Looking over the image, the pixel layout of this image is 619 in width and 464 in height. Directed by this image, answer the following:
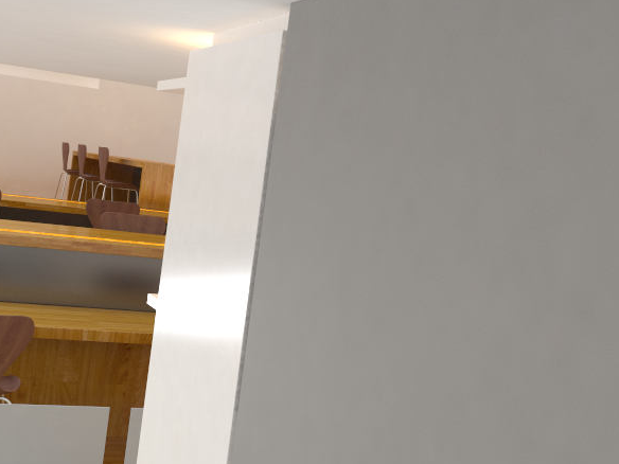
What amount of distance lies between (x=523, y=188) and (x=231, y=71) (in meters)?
0.62

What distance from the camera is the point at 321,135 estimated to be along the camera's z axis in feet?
3.02

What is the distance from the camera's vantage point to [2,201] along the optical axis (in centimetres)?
648

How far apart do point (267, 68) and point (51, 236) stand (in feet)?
11.6

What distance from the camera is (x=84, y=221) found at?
7.47m

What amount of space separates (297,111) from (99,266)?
3.60 metres

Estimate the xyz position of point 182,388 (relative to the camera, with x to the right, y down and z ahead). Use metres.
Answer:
(-0.17, 0.20, 1.23)

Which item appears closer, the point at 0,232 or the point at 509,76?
the point at 509,76

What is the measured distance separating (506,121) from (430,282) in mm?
140

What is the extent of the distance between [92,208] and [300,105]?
5.71m

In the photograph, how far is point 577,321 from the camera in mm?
582

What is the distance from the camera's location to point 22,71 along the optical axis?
10860 mm

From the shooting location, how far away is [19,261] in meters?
4.27

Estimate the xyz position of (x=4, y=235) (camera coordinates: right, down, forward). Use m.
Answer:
(-1.39, 0.02, 4.22)

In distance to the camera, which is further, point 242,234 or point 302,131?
point 242,234

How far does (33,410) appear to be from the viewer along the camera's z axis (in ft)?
8.06

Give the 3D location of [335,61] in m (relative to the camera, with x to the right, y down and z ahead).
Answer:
(0.03, -0.17, 0.91)

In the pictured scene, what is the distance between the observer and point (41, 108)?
35.4 ft

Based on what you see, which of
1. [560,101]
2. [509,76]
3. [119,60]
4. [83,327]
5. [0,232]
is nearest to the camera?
[560,101]

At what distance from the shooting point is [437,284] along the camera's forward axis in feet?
2.36

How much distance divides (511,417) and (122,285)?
4.00m

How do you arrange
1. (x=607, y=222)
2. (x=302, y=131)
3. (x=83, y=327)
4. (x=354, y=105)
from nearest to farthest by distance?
(x=607, y=222)
(x=354, y=105)
(x=302, y=131)
(x=83, y=327)
